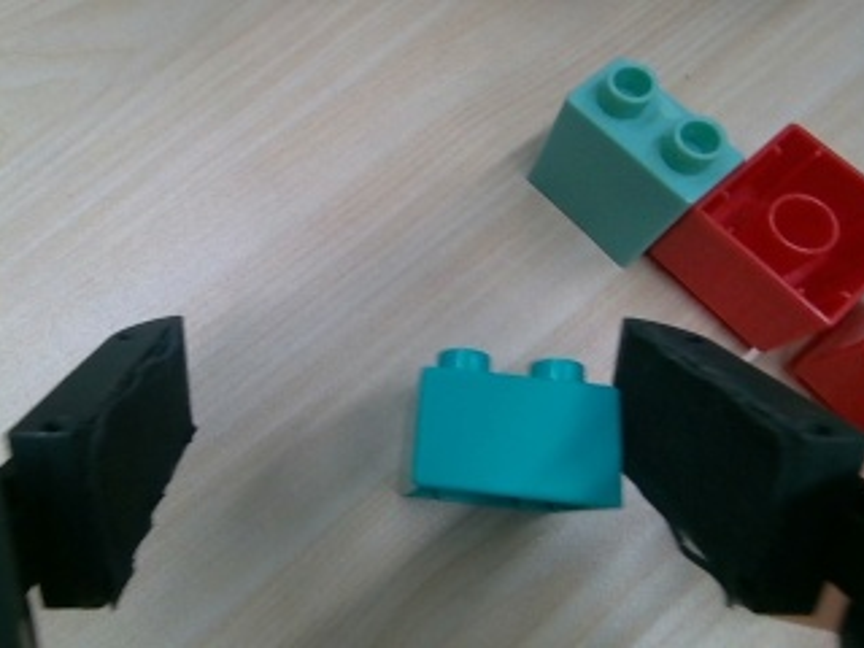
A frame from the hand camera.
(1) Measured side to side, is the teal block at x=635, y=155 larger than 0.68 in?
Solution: Yes
